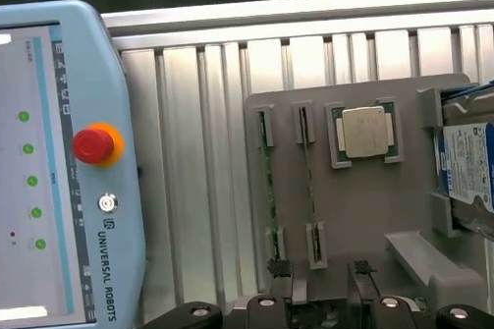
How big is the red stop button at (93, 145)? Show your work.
Actual span ≈ 2.8 cm
Edge pixels: (93, 128), (93, 163)
Span in pixels = 163 - 128 = 35 px
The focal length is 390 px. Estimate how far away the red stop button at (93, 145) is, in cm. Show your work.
Depth = focal length · actual span / span in pixels = 390 · 2.8 / 35 = 31.2 cm
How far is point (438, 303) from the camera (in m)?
0.223
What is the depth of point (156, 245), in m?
0.365
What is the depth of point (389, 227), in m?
0.358
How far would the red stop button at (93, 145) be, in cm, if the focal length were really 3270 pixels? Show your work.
Depth = focal length · actual span / span in pixels = 3270 · 2.8 / 35 = 261.6 cm
